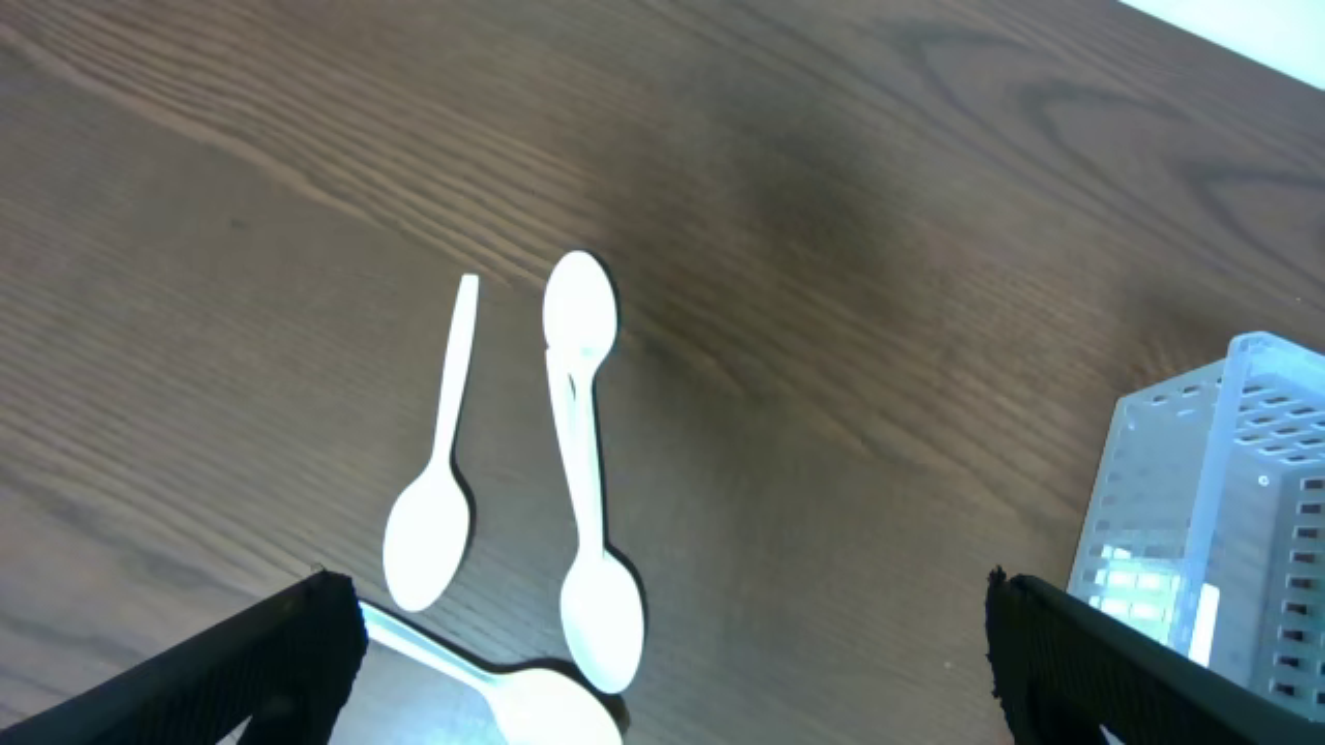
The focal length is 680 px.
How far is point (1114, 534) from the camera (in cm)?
33.0
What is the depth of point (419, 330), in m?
0.351
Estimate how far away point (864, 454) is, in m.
0.355
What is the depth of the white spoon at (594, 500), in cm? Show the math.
Physical size ≈ 21.9 cm
Opposite edges: (579, 252), (607, 692)
Apparent size = √((607 - 579)² + (692 - 252)²) = 441 px
Depth = focal length · physical size / apparent size = 680 · 21.9 / 441 = 33.8 cm
